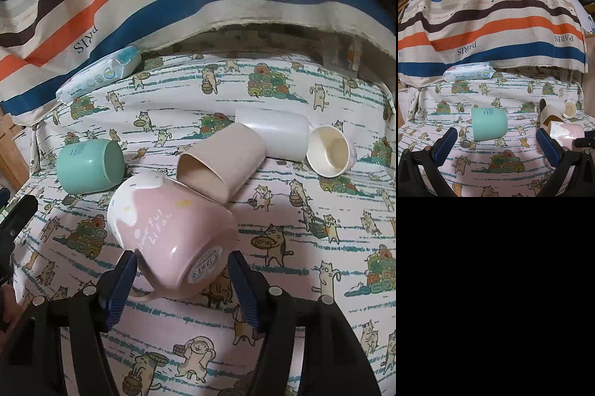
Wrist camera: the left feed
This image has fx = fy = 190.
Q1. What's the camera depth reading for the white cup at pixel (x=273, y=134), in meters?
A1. 0.239

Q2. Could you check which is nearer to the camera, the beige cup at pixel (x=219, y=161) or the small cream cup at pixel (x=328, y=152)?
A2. beige cup

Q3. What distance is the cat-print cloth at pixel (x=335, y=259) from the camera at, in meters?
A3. 0.155

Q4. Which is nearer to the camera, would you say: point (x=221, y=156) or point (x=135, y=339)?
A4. point (x=135, y=339)

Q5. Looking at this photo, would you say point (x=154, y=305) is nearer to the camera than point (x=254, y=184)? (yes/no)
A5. yes

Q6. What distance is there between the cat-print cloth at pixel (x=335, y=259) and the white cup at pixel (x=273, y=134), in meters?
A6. 0.180

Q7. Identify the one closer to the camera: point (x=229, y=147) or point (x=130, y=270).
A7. point (x=130, y=270)

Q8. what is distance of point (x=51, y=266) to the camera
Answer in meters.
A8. 0.190

